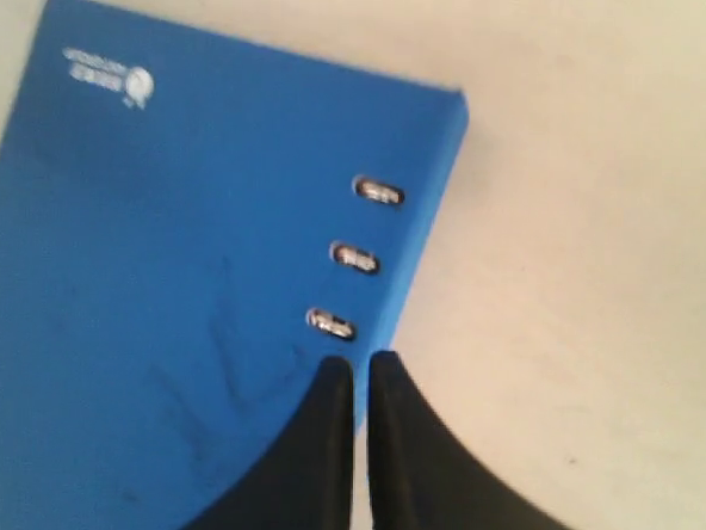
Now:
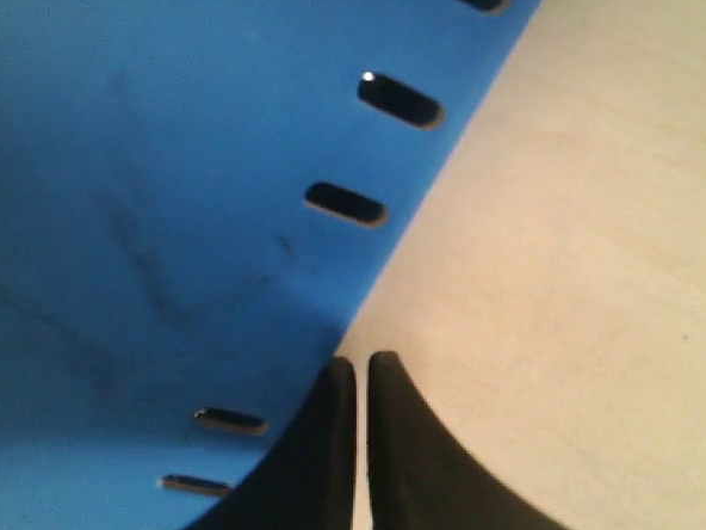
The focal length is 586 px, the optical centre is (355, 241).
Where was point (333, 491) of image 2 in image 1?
on the gripper
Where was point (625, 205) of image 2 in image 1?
out of view
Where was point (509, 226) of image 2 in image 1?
[626, 507]
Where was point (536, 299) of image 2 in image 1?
out of view
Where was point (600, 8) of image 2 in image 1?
[695, 365]
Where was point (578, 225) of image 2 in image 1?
[679, 514]
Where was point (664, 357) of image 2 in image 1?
out of view
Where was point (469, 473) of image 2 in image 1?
on the gripper
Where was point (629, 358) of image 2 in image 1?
out of view
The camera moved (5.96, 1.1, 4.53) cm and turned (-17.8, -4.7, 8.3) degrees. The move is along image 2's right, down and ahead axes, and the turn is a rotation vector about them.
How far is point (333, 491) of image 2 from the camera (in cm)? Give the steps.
Same point in image 1: it moves with the camera, so can't triangulate
Depth by eye ≈ 7.3 cm
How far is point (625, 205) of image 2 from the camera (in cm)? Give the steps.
Same point in image 1: out of view, so can't triangulate
Depth by eye ≈ 10.9 cm
